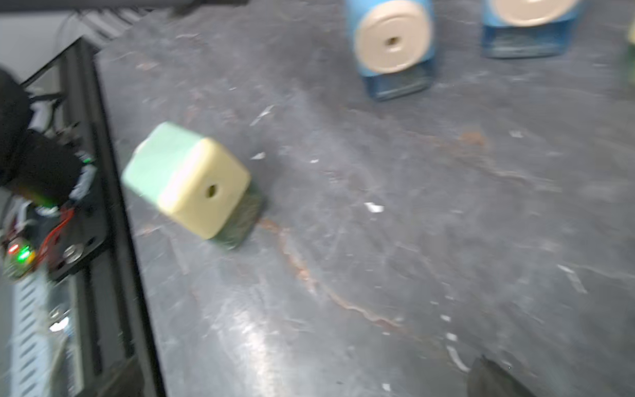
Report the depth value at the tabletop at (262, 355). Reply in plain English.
Measured from the camera, the tabletop at (262, 355) is 23.1 cm away.
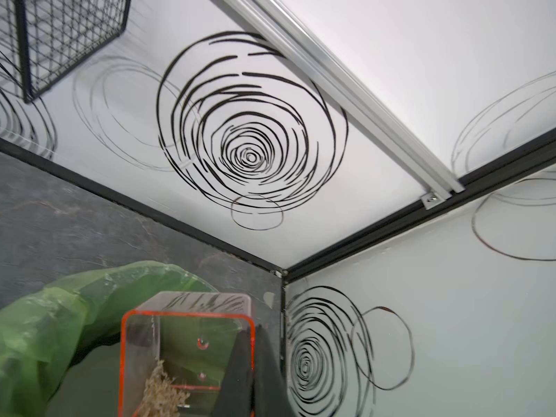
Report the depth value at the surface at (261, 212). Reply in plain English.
Measured from the camera, the surface at (261, 212) is 52.1 cm away.
